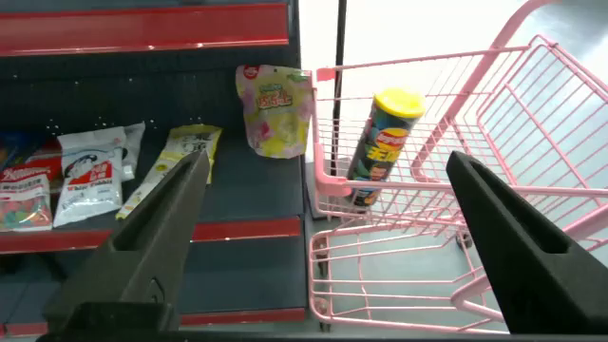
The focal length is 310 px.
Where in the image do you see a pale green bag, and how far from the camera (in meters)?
(275, 108), 0.674 meters

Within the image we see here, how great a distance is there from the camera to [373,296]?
1.040 m

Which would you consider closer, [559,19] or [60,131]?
[60,131]

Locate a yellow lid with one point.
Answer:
(400,102)

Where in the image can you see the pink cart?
[532,190]

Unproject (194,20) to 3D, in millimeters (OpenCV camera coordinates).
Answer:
(-108, -155, 317)

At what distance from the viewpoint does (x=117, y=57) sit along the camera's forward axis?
0.655 metres

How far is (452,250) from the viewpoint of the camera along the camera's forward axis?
3.842ft

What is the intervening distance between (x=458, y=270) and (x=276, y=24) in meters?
1.120

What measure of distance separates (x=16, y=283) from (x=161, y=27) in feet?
3.546

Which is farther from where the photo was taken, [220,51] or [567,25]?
[567,25]

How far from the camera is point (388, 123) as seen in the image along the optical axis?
1.303ft

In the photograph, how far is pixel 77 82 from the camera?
0.696m

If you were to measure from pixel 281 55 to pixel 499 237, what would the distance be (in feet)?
2.138

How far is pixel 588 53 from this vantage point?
2.259 m

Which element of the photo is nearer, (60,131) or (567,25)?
(60,131)

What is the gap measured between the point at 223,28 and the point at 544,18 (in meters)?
3.404

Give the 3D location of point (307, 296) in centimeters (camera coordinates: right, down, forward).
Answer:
(2.0, 36.2, 90.4)

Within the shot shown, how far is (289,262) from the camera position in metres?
0.964

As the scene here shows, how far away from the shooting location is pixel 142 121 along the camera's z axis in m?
0.785
